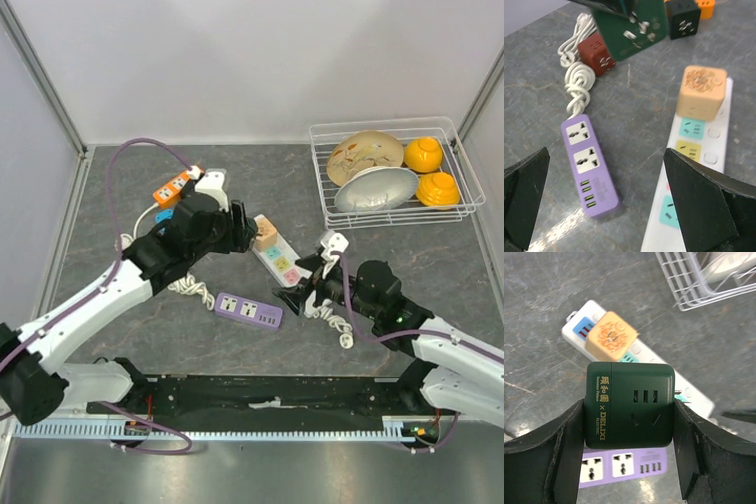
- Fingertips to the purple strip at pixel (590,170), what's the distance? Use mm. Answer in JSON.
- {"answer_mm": 157}
